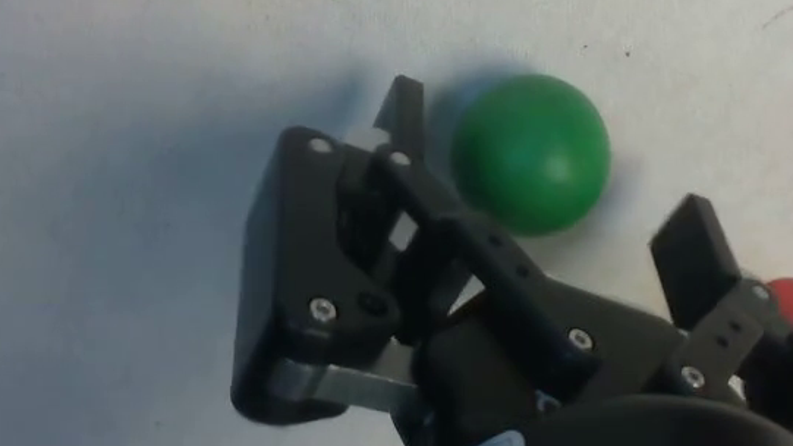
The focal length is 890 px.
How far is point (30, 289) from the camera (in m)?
0.281
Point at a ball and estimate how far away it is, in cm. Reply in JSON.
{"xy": [531, 150], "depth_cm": 22.4}
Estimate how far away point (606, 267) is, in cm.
30.0
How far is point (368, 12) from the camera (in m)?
0.238
